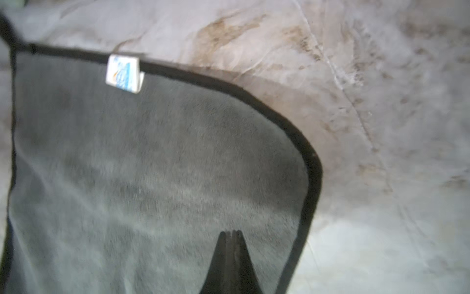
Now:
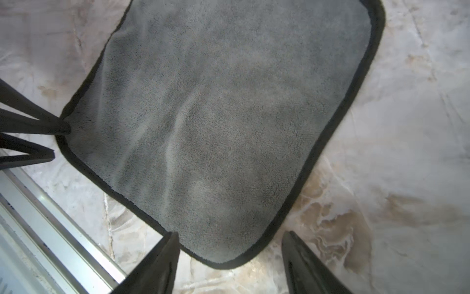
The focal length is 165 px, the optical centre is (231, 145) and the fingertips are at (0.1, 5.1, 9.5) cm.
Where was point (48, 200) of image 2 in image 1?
out of view
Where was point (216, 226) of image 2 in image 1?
out of view
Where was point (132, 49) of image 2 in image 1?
[42, 208]
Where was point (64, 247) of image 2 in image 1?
out of view
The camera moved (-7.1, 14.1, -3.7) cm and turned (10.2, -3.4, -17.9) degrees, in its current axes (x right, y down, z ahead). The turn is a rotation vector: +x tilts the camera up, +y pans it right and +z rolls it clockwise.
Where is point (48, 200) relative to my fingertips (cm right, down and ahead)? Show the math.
Same point in image 1: out of view, so can't triangulate
Depth ≈ 20.8 cm
Right of the camera ≈ -23.1 cm
Down from the camera ≈ 6.4 cm
Offset = (right, down, depth) − fingertips = (-23.1, 6.4, 20.8) − (0.1, 5.1, 9.5) = (-23.2, 1.3, 11.3) cm
Would the fingertips close on that exact spot? no
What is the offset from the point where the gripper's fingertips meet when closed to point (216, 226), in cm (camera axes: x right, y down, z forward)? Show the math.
Same point in image 1: out of view, so can't triangulate
Depth ≈ 16.0 cm
Right of the camera ≈ -1.4 cm
Down from the camera ≈ 7.3 cm
Offset = (right, down, depth) − fingertips = (-1.4, 7.3, 16.0) − (0.1, 5.1, 9.5) = (-1.5, 2.2, 6.5) cm
Would the fingertips close on that exact spot? no
